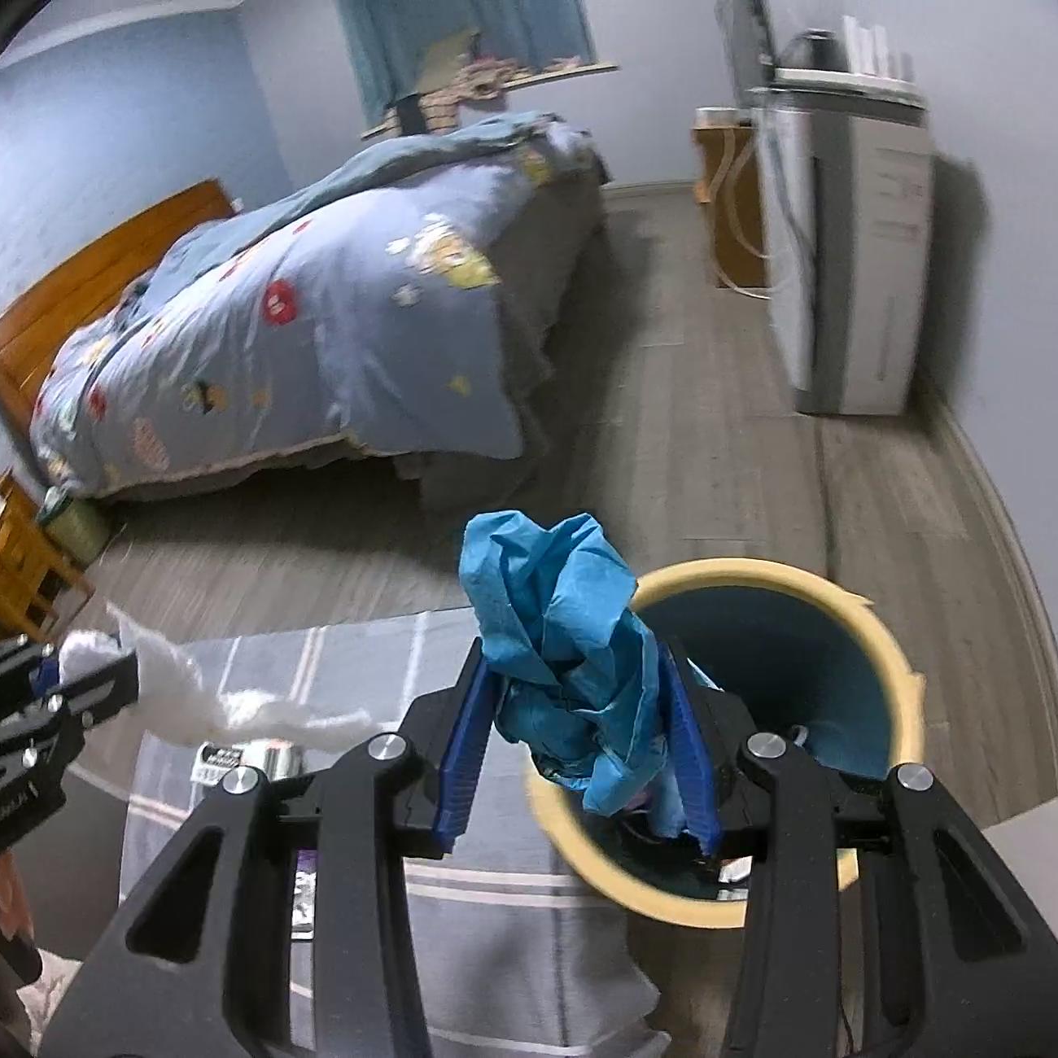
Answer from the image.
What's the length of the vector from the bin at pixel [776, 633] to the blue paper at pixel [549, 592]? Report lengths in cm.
The Euclidean distance from the bin at pixel [776, 633] to the blue paper at pixel [549, 592] measures 32.3 centimetres.

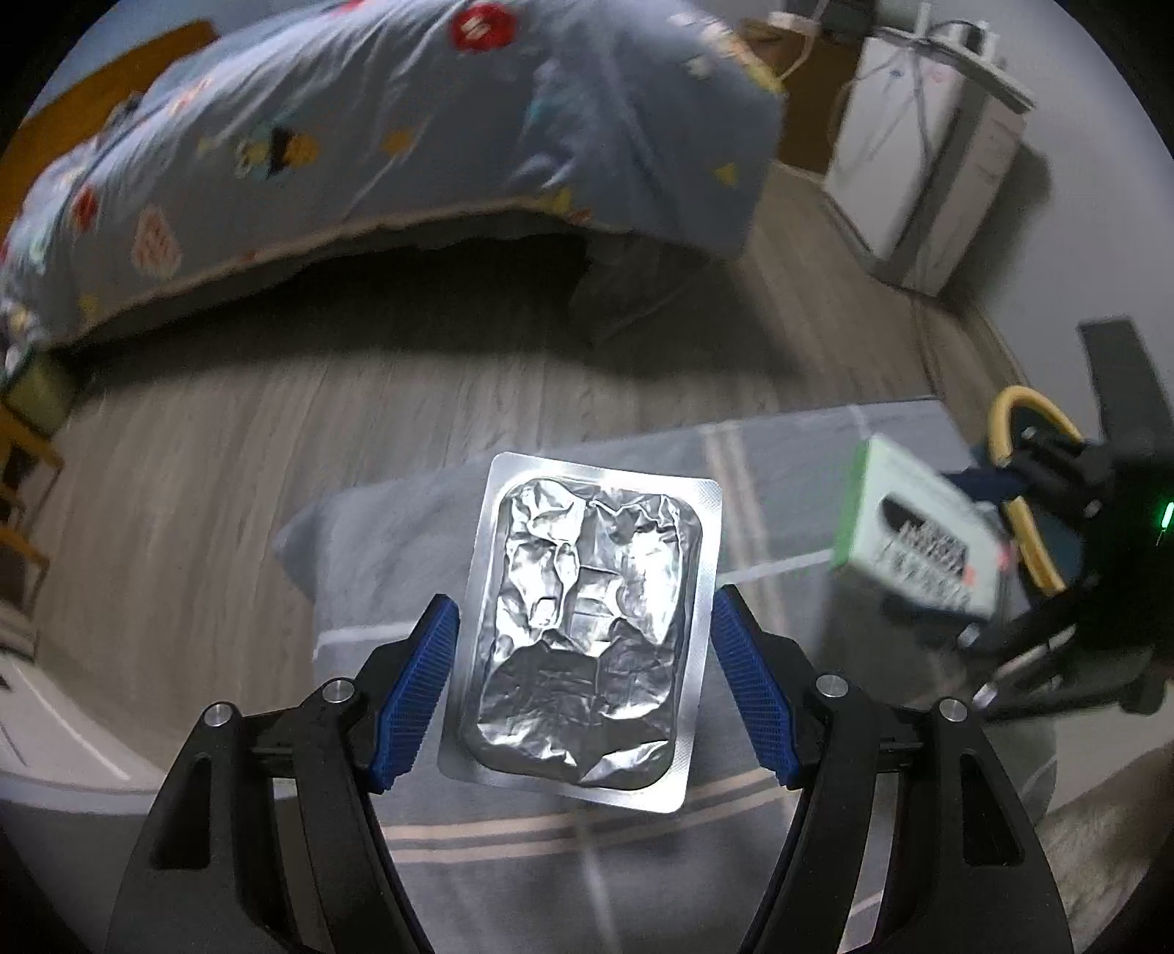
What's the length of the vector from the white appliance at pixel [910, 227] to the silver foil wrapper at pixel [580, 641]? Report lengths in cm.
The Euclidean distance from the white appliance at pixel [910, 227] to the silver foil wrapper at pixel [580, 641] measures 105.0 centimetres.

